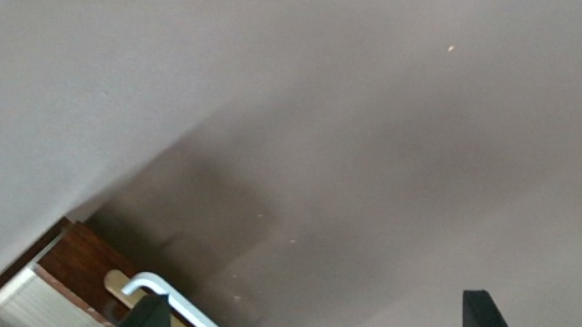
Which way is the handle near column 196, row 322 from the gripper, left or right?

Left, no doubt.

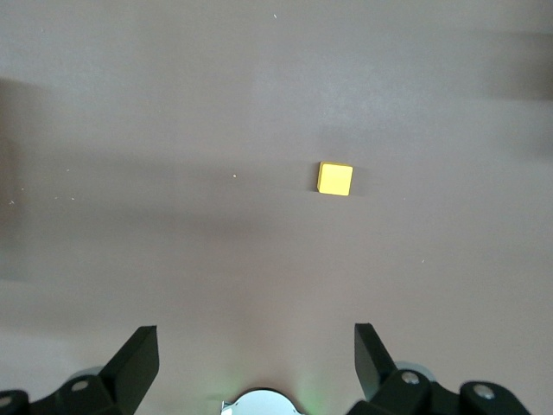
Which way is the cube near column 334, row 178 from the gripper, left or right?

Right, no doubt.

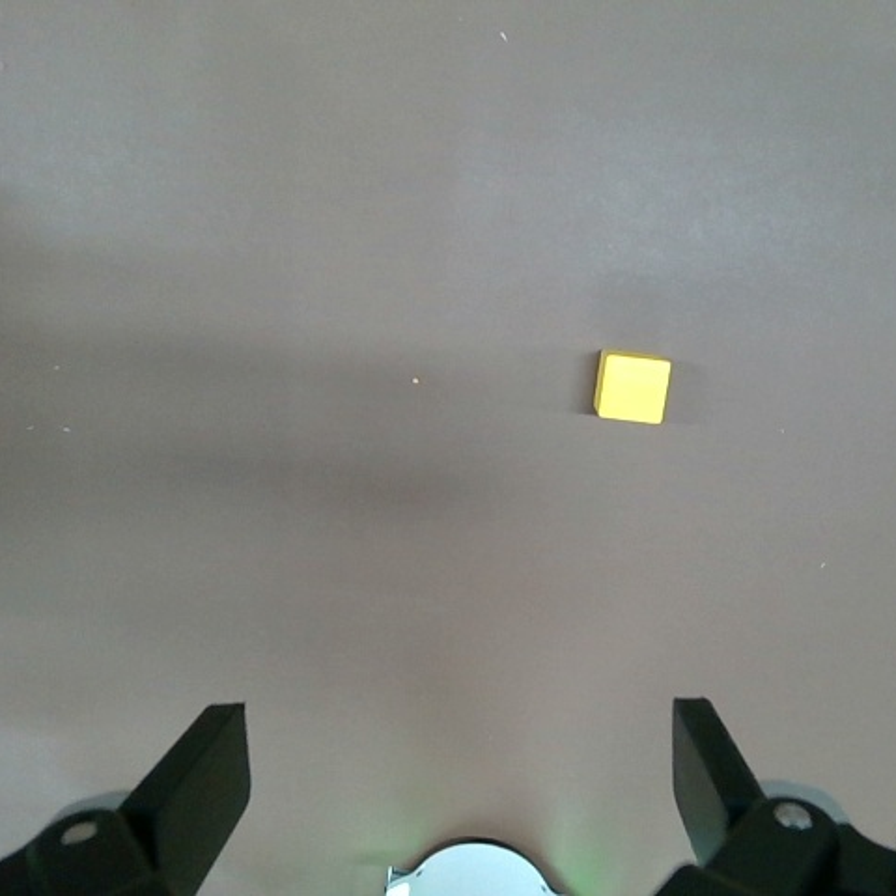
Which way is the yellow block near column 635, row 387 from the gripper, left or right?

Right, no doubt.

